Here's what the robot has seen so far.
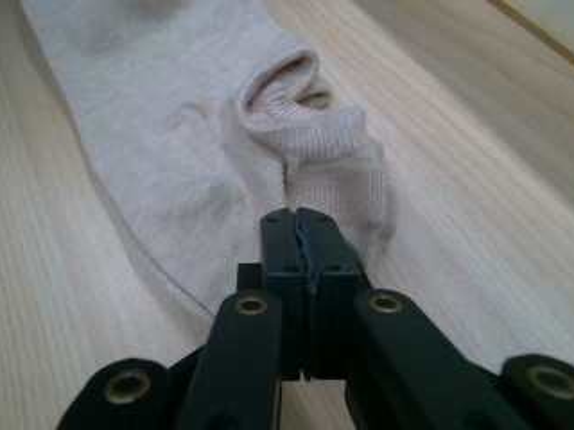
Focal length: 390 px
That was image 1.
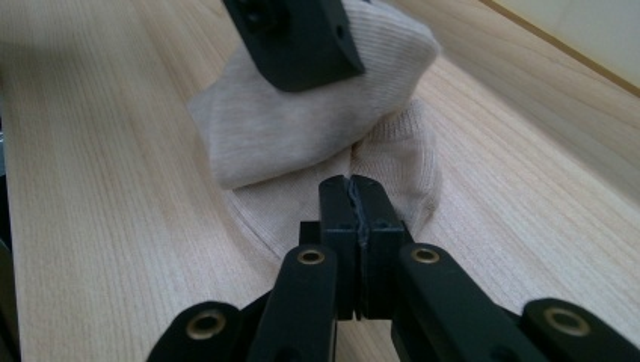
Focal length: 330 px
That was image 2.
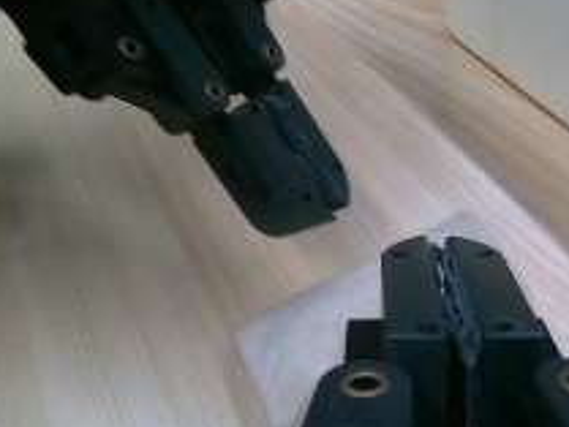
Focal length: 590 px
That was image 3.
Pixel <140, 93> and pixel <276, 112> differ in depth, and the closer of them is pixel <140, 93>.
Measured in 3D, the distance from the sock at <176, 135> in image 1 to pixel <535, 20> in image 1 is 136 millimetres.
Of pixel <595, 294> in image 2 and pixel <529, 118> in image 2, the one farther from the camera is pixel <529, 118> in image 2.
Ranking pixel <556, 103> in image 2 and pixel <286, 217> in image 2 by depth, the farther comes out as pixel <556, 103> in image 2.
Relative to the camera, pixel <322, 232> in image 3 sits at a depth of 227 millimetres.
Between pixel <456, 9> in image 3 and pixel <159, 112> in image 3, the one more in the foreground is pixel <159, 112> in image 3.
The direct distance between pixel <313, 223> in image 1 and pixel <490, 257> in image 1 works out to 64 millimetres.
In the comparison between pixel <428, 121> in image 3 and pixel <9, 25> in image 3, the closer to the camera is pixel <428, 121> in image 3.
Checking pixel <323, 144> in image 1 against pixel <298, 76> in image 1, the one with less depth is pixel <323, 144> in image 1.
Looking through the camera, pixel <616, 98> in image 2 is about 132 millimetres away.
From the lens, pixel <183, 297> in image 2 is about 110 millimetres away.
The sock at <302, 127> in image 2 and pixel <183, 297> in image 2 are 72 millimetres apart.
